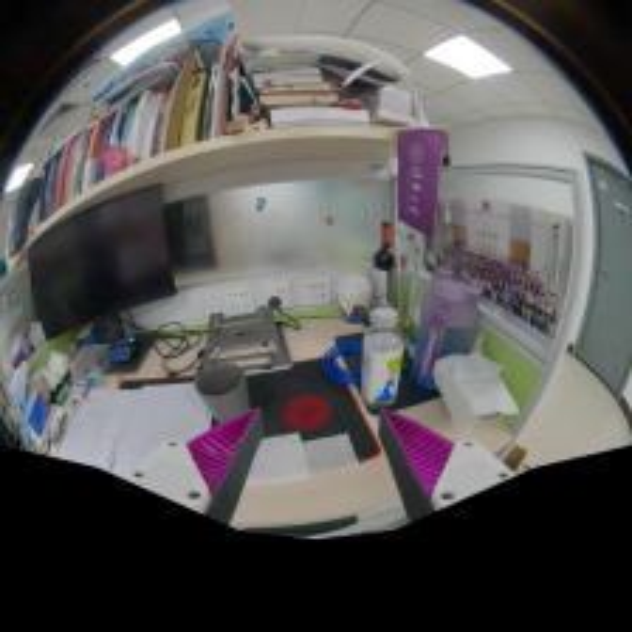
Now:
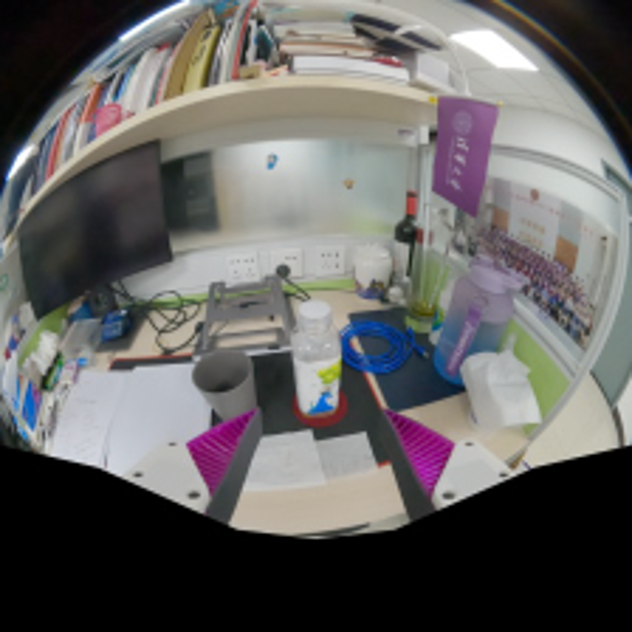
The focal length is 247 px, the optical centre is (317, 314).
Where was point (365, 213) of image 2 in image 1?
[346, 245]
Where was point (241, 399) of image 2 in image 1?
[238, 405]
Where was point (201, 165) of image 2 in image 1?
[198, 205]
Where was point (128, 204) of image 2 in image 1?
[135, 241]
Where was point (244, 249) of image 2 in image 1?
[239, 284]
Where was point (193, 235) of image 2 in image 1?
[193, 271]
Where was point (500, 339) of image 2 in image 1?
[469, 343]
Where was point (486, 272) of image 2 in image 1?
[446, 283]
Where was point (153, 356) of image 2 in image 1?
[159, 378]
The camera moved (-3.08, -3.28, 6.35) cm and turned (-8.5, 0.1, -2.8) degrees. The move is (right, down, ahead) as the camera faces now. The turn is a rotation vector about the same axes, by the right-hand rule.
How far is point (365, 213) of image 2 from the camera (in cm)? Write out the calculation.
Same point in image 1: (346, 245)
Lens distortion: too large to triangulate
Depth ≈ 61.4 cm
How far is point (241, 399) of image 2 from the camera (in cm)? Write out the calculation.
Same point in image 1: (238, 405)
Lens distortion: too large to triangulate
Depth ≈ 28.8 cm
